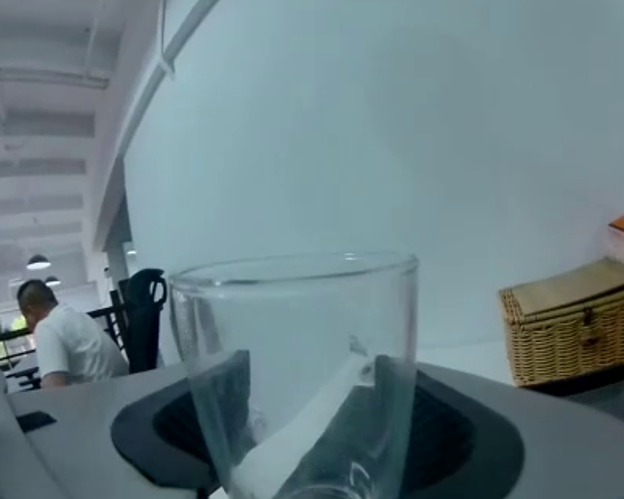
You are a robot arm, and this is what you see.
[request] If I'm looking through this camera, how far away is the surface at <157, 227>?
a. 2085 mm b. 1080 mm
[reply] b.
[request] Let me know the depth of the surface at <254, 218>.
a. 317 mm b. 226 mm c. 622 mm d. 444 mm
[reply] c.
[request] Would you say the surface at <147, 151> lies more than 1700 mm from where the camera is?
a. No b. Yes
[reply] a.
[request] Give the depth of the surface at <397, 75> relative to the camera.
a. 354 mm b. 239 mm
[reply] a.
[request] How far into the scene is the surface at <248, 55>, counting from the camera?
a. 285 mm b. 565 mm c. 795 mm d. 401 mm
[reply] b.
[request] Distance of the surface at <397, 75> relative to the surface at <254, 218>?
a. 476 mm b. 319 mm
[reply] a.
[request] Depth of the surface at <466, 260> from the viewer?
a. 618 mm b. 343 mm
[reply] b.
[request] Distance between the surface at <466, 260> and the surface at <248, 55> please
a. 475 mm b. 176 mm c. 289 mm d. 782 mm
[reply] d.
